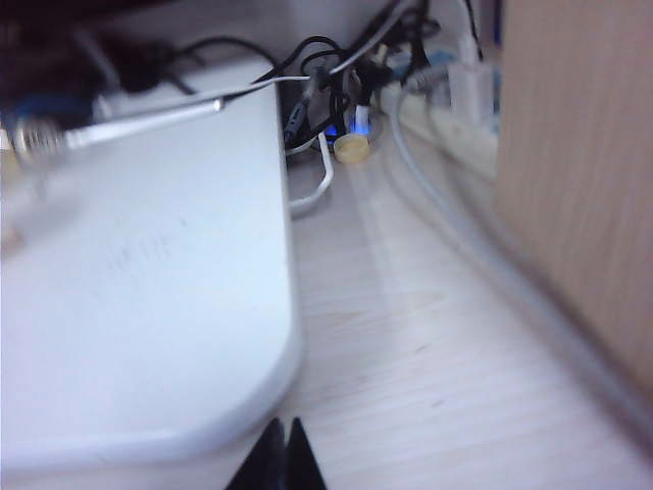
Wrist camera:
1. left or right of the gripper, the power strip seen at (449, 130)?
Right
2. Could you estimate how far the power strip seen at (449, 130) is from the camera in m?
~0.378 metres
